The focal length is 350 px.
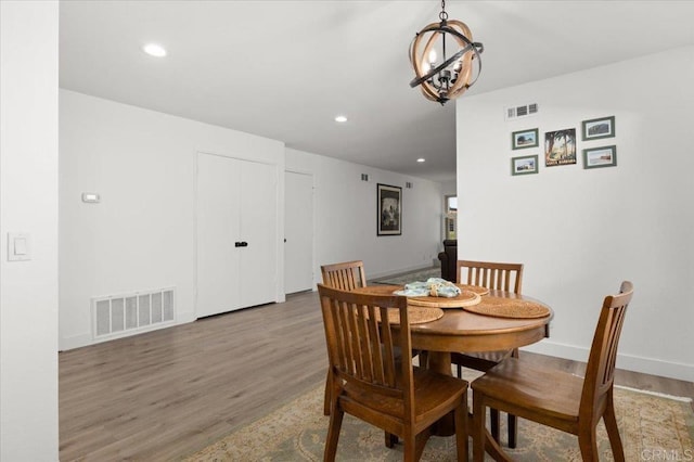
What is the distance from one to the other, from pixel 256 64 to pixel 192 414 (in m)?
2.63

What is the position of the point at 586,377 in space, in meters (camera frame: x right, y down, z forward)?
(0.88, 0.54, 1.29)

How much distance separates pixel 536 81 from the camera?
10.7ft

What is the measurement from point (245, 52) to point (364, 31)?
95 cm

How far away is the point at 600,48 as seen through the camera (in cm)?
265

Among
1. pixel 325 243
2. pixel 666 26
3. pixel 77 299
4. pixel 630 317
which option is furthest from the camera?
pixel 325 243

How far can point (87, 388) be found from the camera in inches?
101

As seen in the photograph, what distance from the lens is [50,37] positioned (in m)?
1.52

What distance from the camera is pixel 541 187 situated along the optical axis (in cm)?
324

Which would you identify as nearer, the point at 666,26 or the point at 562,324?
the point at 666,26

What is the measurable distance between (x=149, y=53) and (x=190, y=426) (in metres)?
2.67

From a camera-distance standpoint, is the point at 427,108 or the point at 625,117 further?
the point at 427,108

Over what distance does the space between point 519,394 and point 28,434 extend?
205 centimetres

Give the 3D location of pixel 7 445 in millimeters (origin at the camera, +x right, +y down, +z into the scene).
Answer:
(-1350, 851, 1385)

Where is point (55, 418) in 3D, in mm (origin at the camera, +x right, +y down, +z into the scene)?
(-1267, 814, 1518)

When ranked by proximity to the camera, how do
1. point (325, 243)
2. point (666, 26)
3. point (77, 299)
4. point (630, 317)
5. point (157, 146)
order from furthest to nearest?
1. point (325, 243)
2. point (157, 146)
3. point (77, 299)
4. point (630, 317)
5. point (666, 26)

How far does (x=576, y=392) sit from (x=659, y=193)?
2200mm

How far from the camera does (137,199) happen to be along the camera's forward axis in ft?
12.8

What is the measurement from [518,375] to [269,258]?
4.16m

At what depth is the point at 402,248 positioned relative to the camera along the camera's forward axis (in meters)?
8.79

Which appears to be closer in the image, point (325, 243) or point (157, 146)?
point (157, 146)

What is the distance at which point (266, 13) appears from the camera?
7.24 ft

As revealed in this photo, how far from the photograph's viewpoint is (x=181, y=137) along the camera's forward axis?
4258mm
